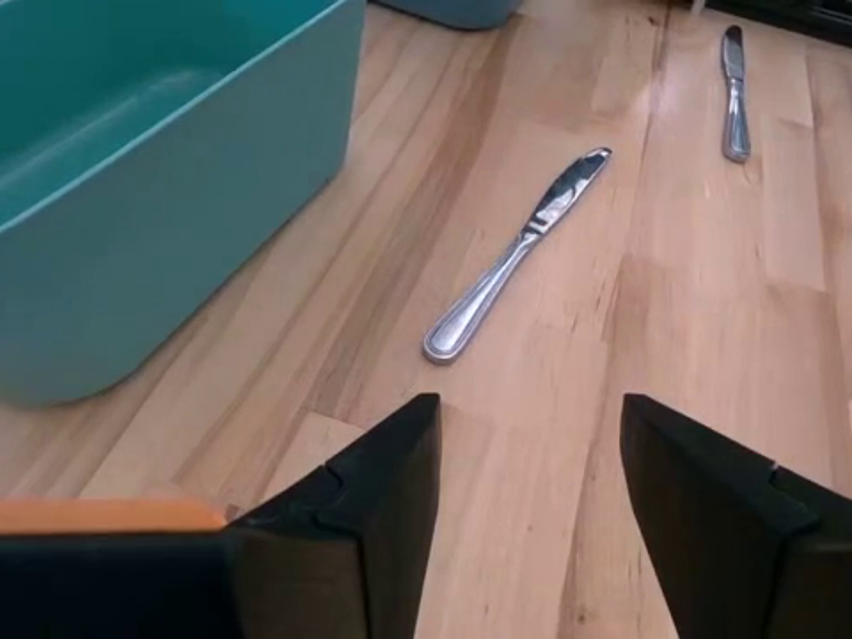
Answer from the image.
Q: Given the gripper's current pointing direction, how far ahead of the fingertips is the silver knife seen at (448,338), in meters? Digits only.
A: 0.18
Q: gripper to the blade seen at (577,176): go left or go right?
A: right
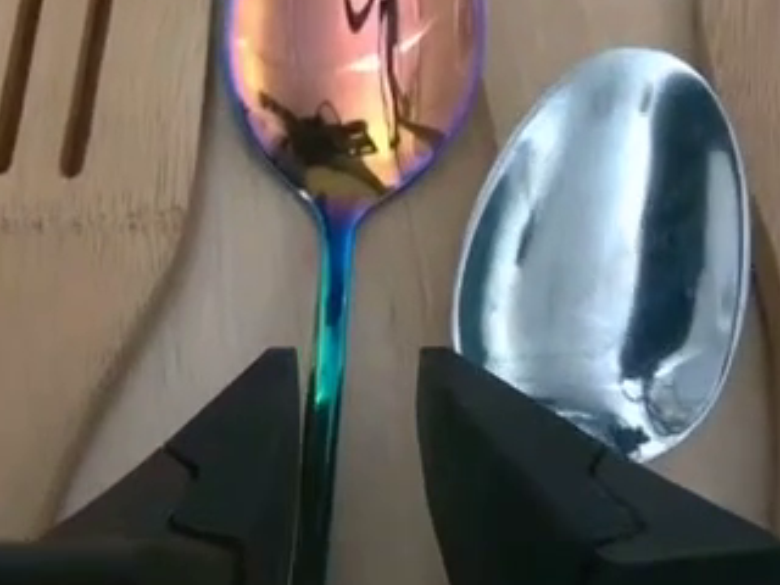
Q: Given the gripper's current pointing direction, how far ahead of the fingertips is the iridescent pink spoon, in meters? Digits only.
A: 0.03
Q: gripper to the shiny steel spoon bowl seen at (603,262): go left or go right?
A: right
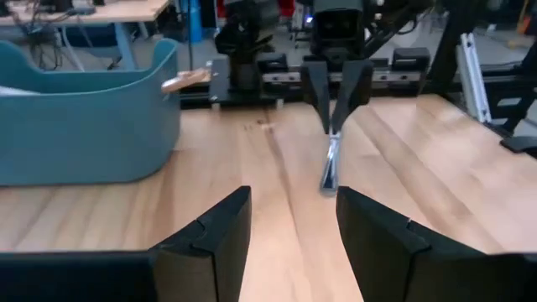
Q: Given the gripper's current pointing direction, how far ahead of the fingertips is the teal bin seen at (90,131), in meters? Digits only.
A: 0.15
Q: gripper to the teal bin seen at (90,131): go left or go right?
A: left
